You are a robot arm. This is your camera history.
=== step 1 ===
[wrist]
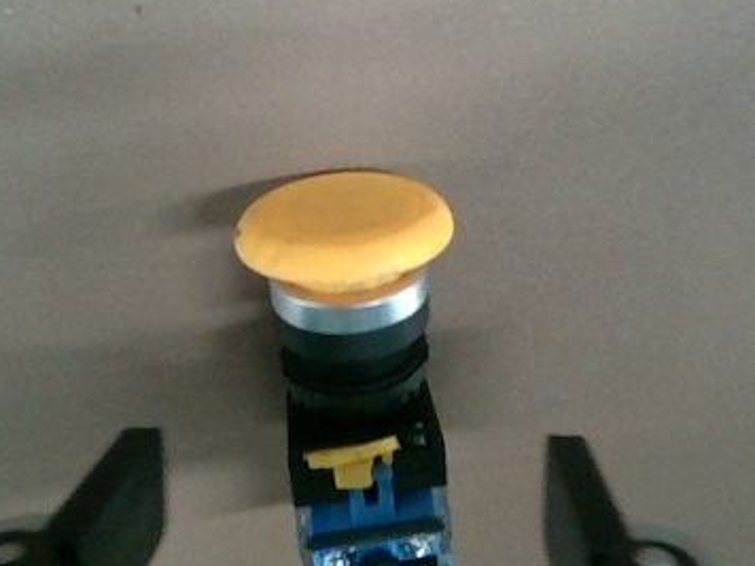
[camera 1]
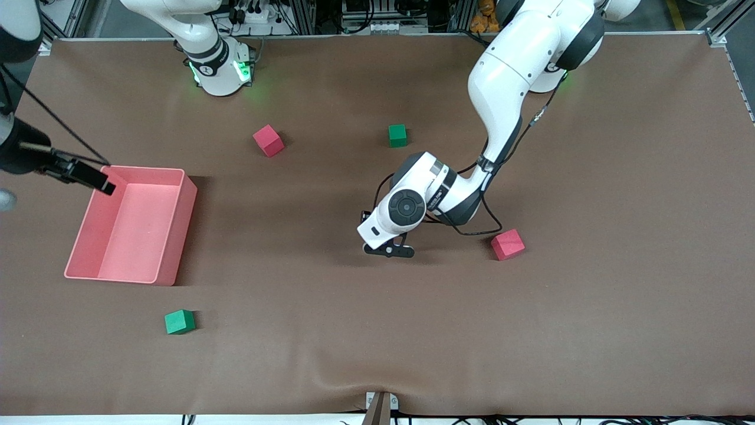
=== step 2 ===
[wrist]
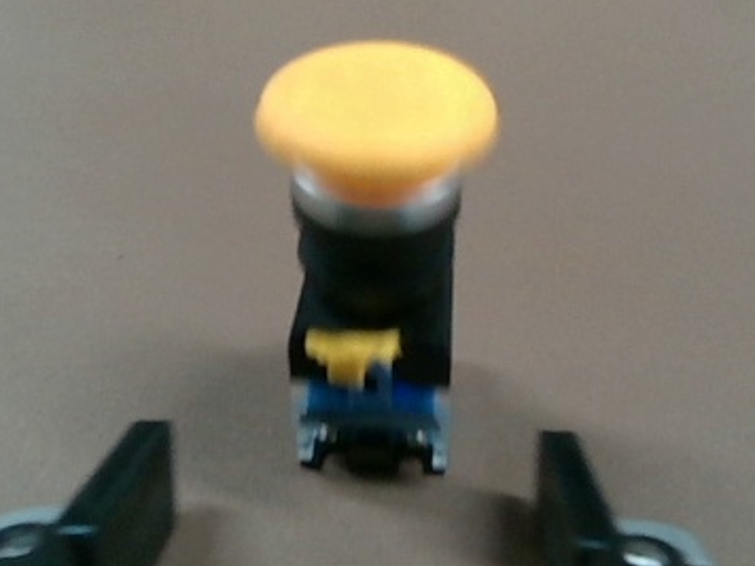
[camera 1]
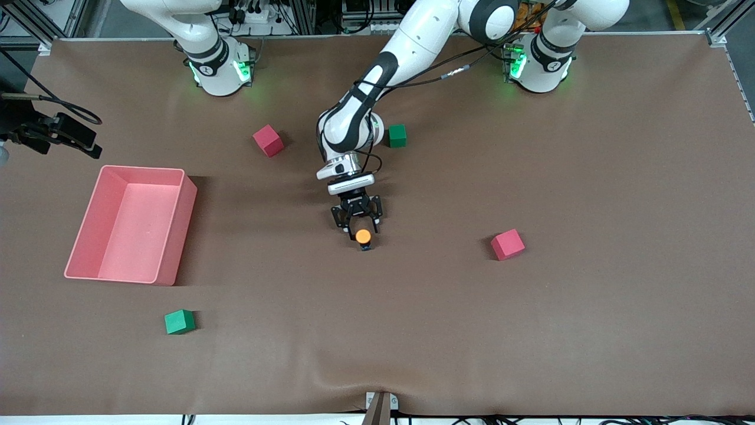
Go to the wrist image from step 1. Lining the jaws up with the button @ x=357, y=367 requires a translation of 0.002 metres to the right and 0.031 metres up.
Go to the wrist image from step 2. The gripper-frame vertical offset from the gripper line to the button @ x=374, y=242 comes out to 0.057 metres up.
